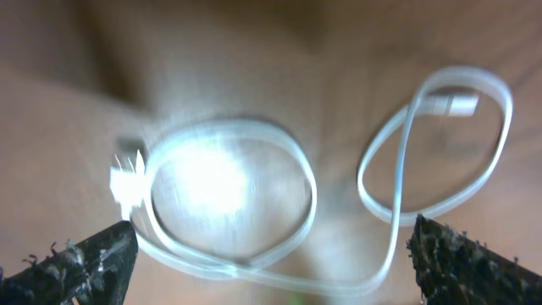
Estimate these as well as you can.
- the camera and the surface at (x=360, y=98) less than 70 millimetres apart? (yes/no)
- no
- What's the distance from my viewpoint to the surface at (x=375, y=38) in millimetres? Answer in a sentence.
- The z-distance from the camera to the surface at (x=375, y=38) is 131 millimetres.
- Compute the depth of the surface at (x=303, y=163) in camera coordinates. Measure in millimetres. Answer in a sentence.
- Relative to the camera, the surface at (x=303, y=163) sits at a depth of 155 millimetres.
- What's the distance from my viewpoint to the surface at (x=411, y=18) in millimetres? Answer in a sentence.
- From the lens, the surface at (x=411, y=18) is about 130 millimetres away.
